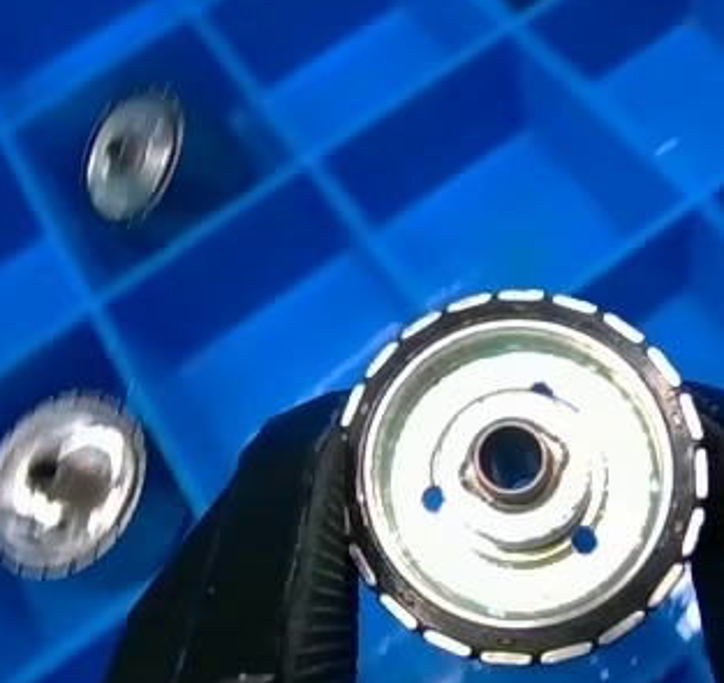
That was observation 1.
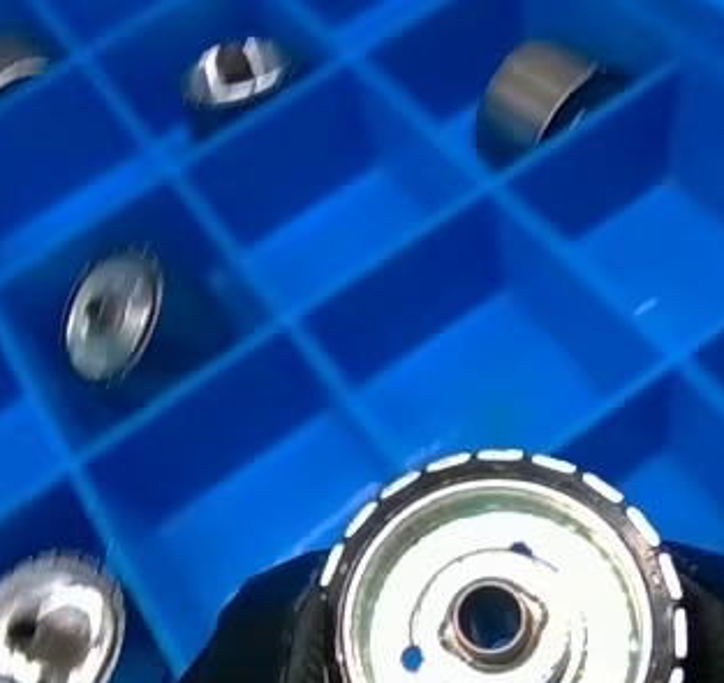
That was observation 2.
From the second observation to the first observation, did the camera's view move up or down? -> Down
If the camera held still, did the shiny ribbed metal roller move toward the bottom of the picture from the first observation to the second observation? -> Yes
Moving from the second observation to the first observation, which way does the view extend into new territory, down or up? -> Down
